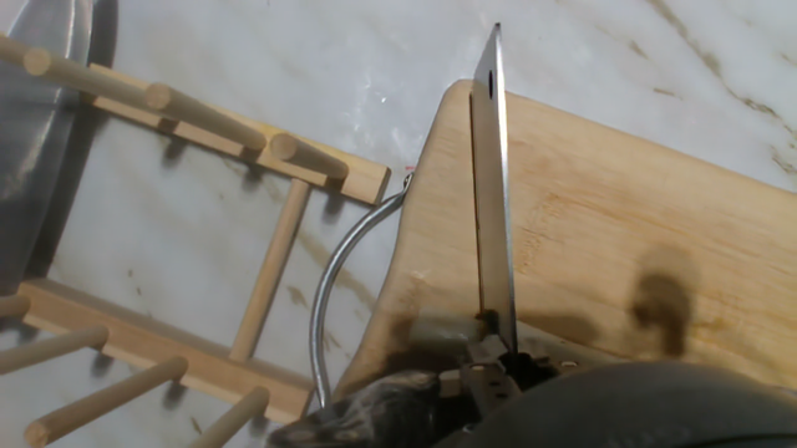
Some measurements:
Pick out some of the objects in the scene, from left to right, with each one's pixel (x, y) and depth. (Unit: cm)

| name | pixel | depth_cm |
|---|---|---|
| wooden dish rack | [163, 352] | 27.6 |
| wooden cutting board | [625, 245] | 26.4 |

